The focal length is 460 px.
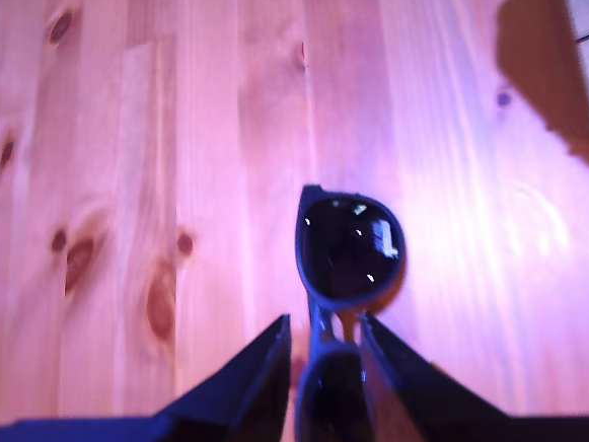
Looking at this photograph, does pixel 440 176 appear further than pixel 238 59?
No

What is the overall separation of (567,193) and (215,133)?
0.194 meters

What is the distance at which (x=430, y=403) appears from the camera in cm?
8.1

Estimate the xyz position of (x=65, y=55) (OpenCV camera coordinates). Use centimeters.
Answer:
(-18.0, -13.0, 37.1)

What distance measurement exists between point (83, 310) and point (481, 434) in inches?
11.72

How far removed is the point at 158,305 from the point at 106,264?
53mm

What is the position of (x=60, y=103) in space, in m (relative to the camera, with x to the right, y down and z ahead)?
(-0.179, -0.089, 0.360)

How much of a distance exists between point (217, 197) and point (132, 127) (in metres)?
0.093

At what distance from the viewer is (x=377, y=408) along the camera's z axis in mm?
107

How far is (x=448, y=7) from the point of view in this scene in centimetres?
23.6

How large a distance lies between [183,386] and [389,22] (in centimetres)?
22.9

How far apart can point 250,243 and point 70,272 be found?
0.464ft

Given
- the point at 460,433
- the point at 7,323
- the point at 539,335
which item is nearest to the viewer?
the point at 460,433

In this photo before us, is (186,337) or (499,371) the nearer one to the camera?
(499,371)

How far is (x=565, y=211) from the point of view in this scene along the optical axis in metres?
0.192

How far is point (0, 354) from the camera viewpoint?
0.330 meters

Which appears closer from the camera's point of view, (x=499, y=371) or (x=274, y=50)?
(x=499, y=371)

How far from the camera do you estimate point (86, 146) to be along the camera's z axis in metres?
0.337

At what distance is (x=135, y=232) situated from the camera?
298 mm

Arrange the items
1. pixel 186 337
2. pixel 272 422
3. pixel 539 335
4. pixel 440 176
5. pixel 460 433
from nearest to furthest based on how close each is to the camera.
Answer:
pixel 460 433
pixel 272 422
pixel 539 335
pixel 440 176
pixel 186 337

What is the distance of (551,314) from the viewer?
7.34 inches

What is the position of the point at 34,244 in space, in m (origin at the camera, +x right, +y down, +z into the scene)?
(-0.187, 0.017, 0.339)

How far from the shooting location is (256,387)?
0.299 ft
